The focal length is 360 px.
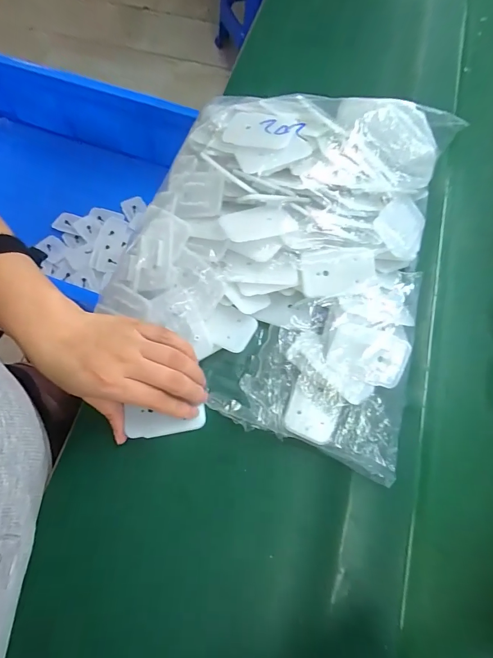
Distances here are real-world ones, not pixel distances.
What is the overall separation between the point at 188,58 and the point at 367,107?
1.390 m

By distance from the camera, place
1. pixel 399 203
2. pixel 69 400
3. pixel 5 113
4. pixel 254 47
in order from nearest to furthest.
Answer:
pixel 399 203, pixel 69 400, pixel 5 113, pixel 254 47

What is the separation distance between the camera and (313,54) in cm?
79.8

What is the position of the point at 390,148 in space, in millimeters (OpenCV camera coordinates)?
(133, -167, 330)

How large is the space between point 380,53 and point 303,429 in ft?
2.909

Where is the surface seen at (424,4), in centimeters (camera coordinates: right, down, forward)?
(32.9, -59.8, 65.6)

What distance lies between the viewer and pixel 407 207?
13.50 inches

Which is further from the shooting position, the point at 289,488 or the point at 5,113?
the point at 5,113

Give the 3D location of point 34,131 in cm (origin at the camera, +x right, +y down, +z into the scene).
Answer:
(-45.0, -41.7, 74.8)

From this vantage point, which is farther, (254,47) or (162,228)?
(254,47)

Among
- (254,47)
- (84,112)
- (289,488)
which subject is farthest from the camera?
(254,47)

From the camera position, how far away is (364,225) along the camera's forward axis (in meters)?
0.325

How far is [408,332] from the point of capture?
1.029ft

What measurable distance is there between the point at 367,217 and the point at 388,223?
0.070 ft

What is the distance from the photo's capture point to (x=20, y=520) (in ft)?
0.663

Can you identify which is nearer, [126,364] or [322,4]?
[126,364]

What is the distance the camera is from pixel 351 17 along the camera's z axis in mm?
729

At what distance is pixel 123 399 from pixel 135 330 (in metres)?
0.056

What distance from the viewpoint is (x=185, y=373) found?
11.55 inches

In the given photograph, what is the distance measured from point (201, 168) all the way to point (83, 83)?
1.477ft

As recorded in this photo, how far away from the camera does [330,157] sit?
12.72 inches

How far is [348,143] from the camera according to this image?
32.5cm

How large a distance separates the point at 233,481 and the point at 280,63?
0.970 meters
